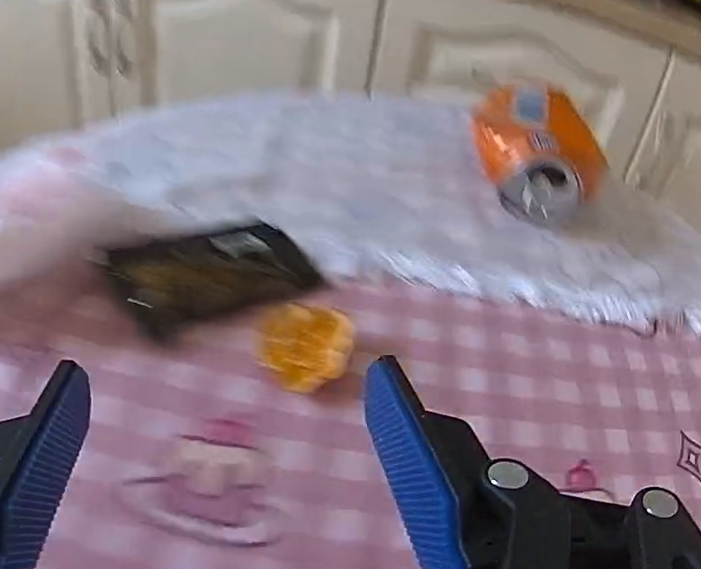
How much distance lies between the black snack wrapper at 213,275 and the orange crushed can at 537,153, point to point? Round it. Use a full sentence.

The straight-line distance between the black snack wrapper at 213,275 and the orange crushed can at 537,153 is 19 centimetres.

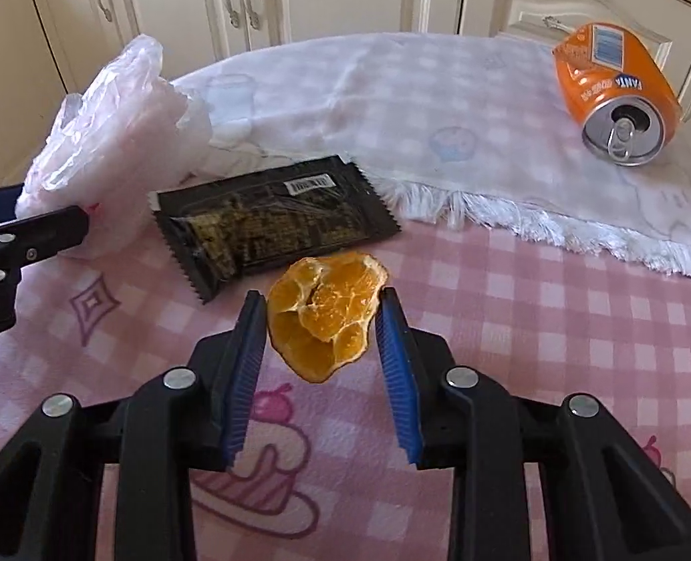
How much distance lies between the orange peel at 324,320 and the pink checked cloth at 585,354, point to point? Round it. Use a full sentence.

The straight-line distance between the orange peel at 324,320 and the pink checked cloth at 585,354 is 11 centimetres.

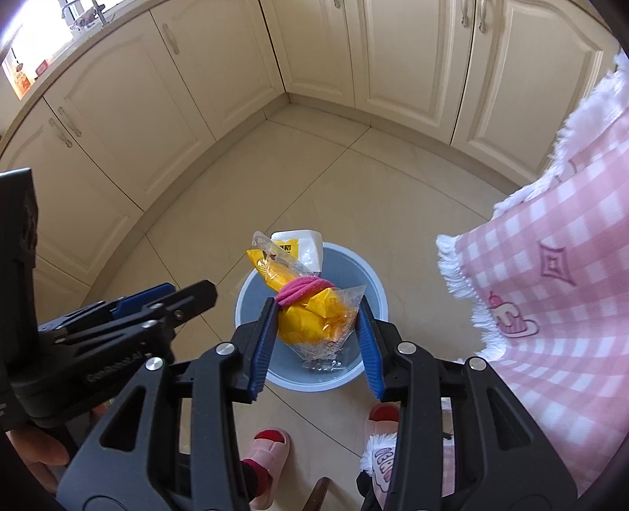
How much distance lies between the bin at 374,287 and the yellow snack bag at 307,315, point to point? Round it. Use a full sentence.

The straight-line distance between the bin at 374,287 and the yellow snack bag at 307,315 is 28 centimetres.

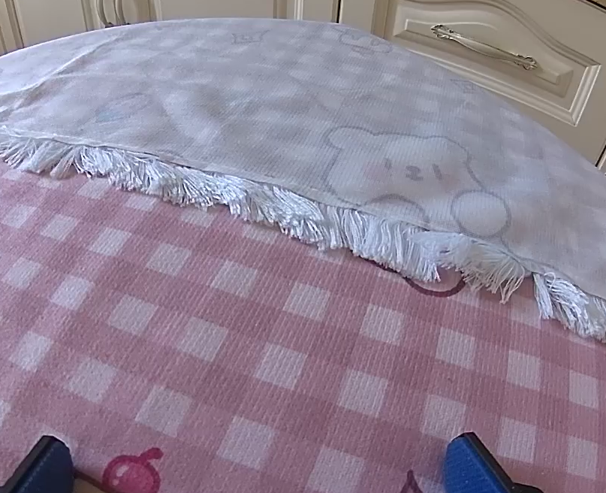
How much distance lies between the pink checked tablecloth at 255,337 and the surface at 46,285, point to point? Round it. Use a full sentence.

The straight-line distance between the pink checked tablecloth at 255,337 and the surface at 46,285 is 7 centimetres.

